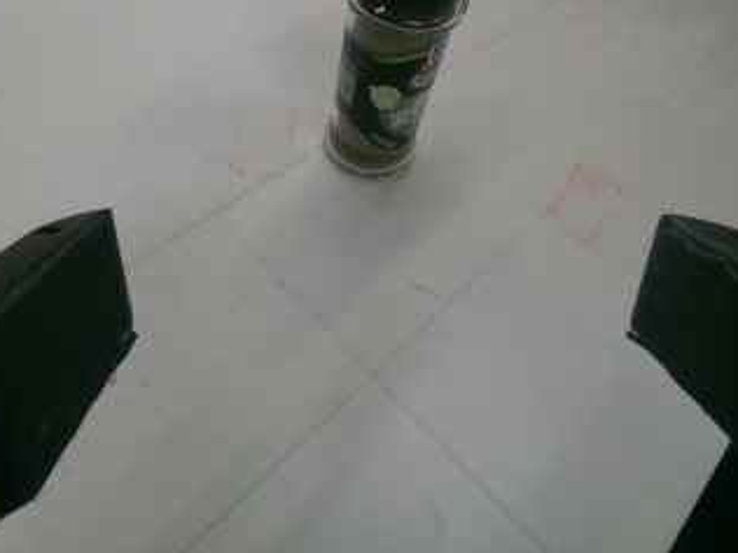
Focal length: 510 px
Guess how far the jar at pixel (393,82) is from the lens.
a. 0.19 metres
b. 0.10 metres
a
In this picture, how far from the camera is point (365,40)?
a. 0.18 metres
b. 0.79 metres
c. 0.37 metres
a
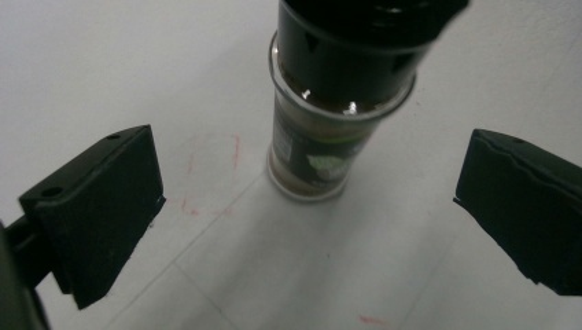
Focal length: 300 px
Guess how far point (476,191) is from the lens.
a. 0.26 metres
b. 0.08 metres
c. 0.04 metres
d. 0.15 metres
b
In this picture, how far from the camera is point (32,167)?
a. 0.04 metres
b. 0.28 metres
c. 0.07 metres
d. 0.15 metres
d
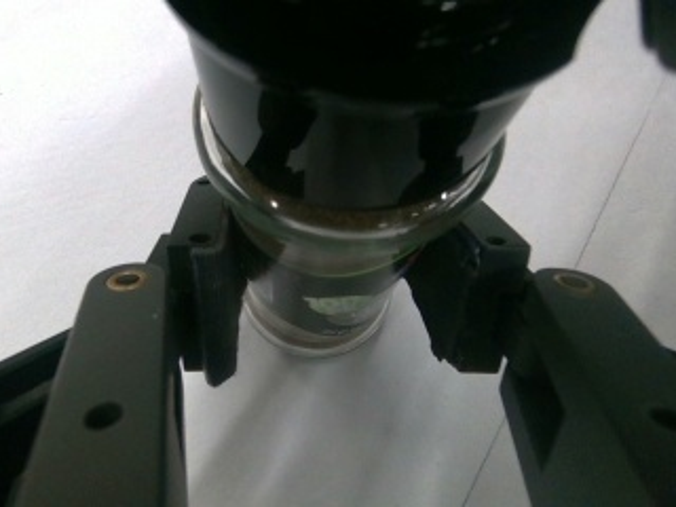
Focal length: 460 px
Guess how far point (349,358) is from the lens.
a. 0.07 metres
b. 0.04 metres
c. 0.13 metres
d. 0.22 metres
c
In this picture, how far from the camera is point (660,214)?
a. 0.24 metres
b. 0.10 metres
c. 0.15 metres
c
